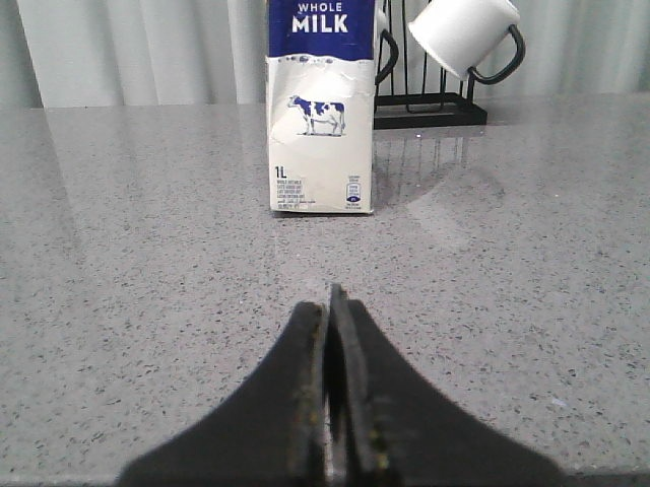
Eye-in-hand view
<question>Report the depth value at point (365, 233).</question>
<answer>Around 34.3 cm.</answer>
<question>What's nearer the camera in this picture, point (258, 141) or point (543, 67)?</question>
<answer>I'd say point (258, 141).</answer>
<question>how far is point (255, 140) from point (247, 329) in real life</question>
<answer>I'd say 35.3 cm.</answer>
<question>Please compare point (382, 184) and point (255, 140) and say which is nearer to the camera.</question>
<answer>Point (382, 184), it seems.</answer>
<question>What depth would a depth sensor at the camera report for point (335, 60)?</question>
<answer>It's about 32.2 cm away.</answer>
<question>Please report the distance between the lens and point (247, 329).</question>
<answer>25.1 cm from the camera.</answer>
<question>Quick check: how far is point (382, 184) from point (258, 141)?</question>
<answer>It's about 19.6 cm.</answer>
